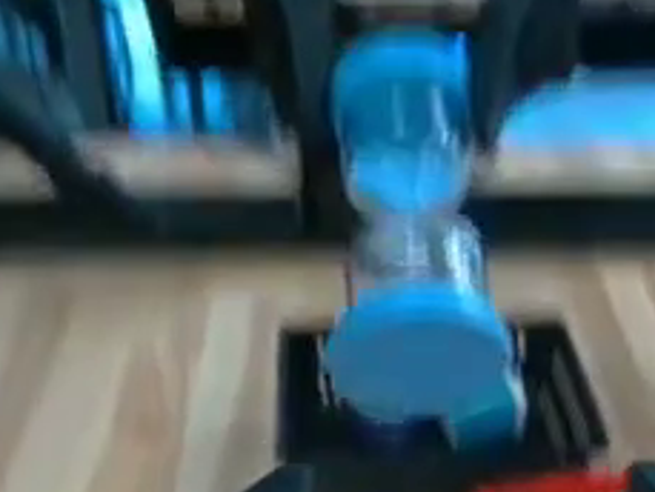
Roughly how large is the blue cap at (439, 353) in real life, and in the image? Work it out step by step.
Physical span ~ 4.3 cm
Edge pixels: (324, 353), (513, 353)
Span in the image = 513 - 324 = 189 px
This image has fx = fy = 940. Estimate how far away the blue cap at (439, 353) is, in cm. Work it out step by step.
Depth = focal length * physical span / span in the image = 940 * 4.3 / 189 = 21.4 cm
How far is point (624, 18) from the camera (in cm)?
31.3
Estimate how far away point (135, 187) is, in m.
0.68
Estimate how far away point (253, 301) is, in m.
0.61
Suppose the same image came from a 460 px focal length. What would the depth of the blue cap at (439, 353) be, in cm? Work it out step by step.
Depth = focal length * physical span / span in the image = 460 * 4.3 / 189 = 10.5 cm
